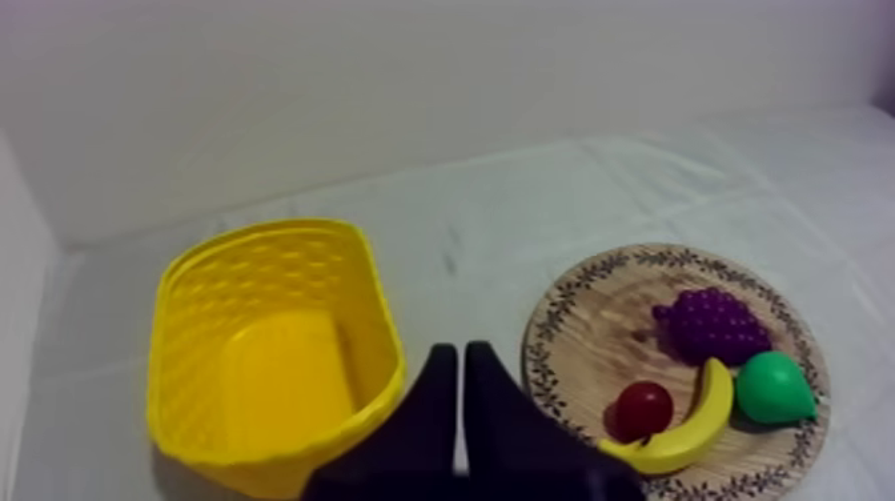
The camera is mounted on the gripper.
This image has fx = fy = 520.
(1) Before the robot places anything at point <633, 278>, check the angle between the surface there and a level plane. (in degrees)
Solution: About 11 degrees
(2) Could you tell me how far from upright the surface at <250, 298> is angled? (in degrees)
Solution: About 8 degrees
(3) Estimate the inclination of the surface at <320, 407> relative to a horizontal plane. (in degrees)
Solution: About 2 degrees
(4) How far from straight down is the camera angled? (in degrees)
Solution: About 47 degrees
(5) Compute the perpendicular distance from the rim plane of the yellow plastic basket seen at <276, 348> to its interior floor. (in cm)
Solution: About 11.1 centimeters
